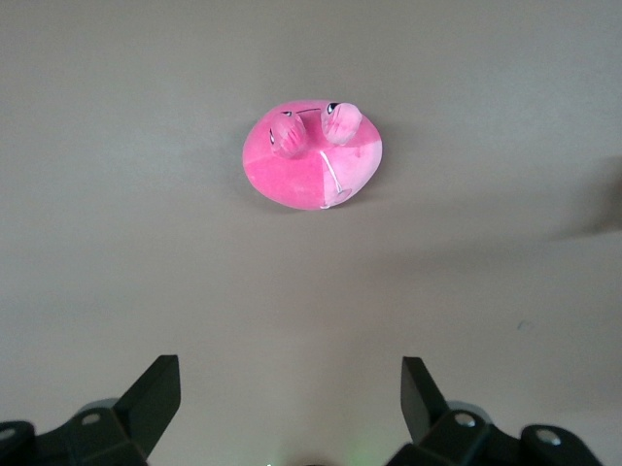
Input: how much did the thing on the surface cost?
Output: Can't tell its price from a photo.
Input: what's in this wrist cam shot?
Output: A pink, rounded plush-looking toy sits on a plain light grey surface, with two black gripper fingers showing at the bottom edge.
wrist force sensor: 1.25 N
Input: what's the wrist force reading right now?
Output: 1.25 N
Input: between pixel (371, 269) and the pink toy located at (311, 160) which is further from camera
Output: pixel (371, 269)
Input: What's the z-distance of pixel (429, 279) from the camera?
Output: 24.5 in
